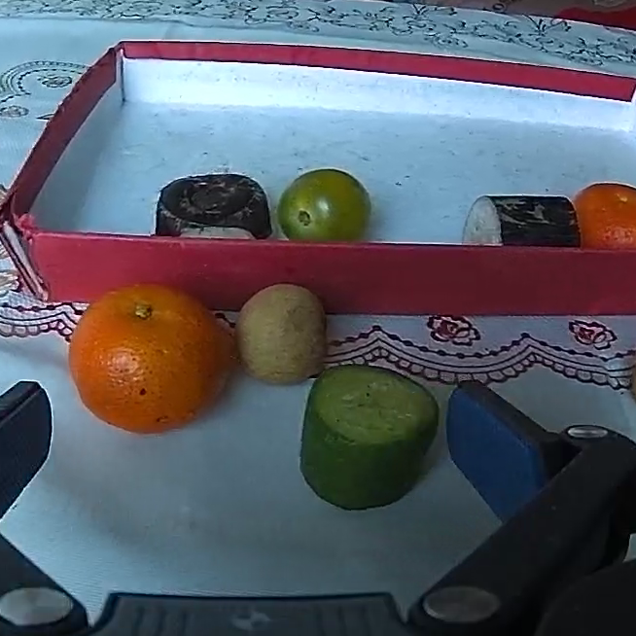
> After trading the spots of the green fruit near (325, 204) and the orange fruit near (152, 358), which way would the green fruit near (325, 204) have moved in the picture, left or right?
left
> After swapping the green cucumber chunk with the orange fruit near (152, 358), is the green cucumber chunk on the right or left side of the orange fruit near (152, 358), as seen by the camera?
left
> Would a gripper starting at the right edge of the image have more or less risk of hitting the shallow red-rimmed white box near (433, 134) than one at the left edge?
more
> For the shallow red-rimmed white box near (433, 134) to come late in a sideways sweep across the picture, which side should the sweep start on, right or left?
left
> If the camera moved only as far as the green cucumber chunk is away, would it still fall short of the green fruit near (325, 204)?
yes
